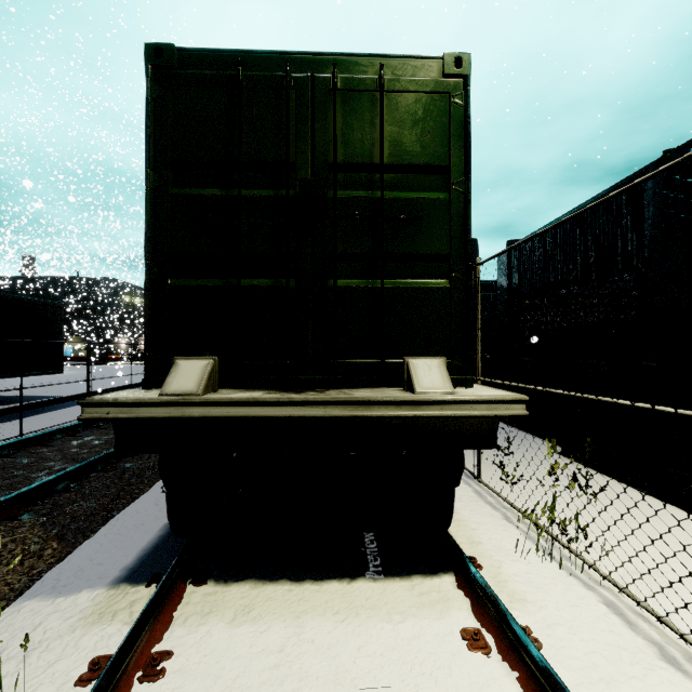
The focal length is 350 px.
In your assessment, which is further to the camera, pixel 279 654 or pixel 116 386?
pixel 116 386

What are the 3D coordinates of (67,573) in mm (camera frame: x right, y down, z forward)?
(-2249, 1839, 2795)

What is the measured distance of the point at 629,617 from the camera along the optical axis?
2322 millimetres

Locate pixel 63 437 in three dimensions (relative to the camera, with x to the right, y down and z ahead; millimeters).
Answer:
(-5733, 1853, 7016)

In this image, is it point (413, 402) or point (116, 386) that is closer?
point (413, 402)

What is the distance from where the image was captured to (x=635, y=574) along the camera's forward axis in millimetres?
2916

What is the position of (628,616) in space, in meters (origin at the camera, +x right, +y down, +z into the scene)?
(1.90, 1.82, 2.33)

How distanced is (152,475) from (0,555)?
2.05 m

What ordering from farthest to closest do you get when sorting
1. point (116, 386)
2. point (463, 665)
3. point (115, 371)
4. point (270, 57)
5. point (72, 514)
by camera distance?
1. point (115, 371)
2. point (116, 386)
3. point (72, 514)
4. point (270, 57)
5. point (463, 665)

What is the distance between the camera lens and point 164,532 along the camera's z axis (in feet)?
10.7

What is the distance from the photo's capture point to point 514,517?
12.3 ft

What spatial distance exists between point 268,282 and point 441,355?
4.89ft

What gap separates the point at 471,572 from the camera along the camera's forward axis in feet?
7.84

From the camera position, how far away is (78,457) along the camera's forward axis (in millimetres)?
5715

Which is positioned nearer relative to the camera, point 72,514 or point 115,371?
point 72,514

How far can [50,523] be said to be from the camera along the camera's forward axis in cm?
356

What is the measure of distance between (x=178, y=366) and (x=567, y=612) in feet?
10.2

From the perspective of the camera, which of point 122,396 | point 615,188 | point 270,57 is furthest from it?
point 615,188

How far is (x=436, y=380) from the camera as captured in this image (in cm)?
241

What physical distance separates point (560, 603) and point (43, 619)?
135 inches

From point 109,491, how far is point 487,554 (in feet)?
14.6

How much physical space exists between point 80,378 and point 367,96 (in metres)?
25.9

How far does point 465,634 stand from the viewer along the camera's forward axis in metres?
2.05
